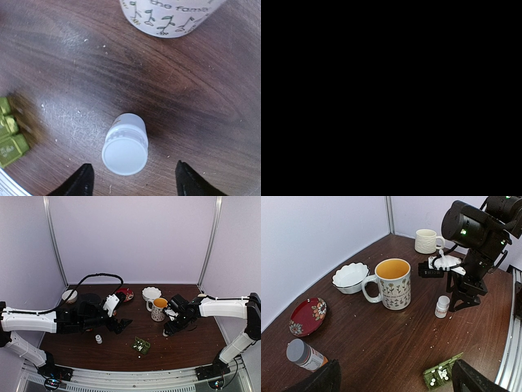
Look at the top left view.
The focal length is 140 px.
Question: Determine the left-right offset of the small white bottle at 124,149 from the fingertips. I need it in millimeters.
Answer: left 6

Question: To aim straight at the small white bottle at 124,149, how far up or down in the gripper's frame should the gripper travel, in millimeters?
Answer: up 26

